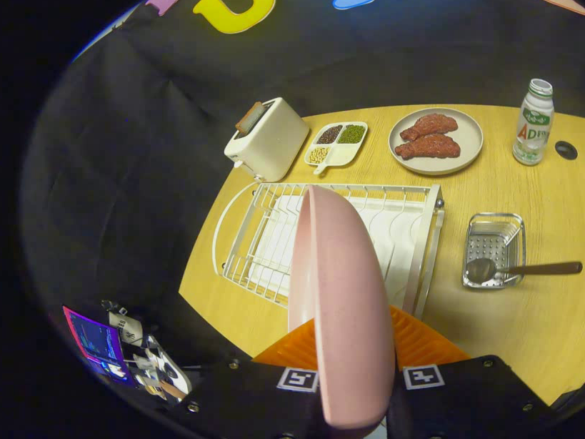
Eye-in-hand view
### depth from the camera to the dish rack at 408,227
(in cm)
35.1

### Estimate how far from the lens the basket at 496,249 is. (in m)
0.230

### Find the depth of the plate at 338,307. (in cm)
7.2

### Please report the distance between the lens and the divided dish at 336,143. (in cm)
56.9

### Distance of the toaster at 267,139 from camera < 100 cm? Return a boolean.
True

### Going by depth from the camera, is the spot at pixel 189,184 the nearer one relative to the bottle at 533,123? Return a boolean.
False

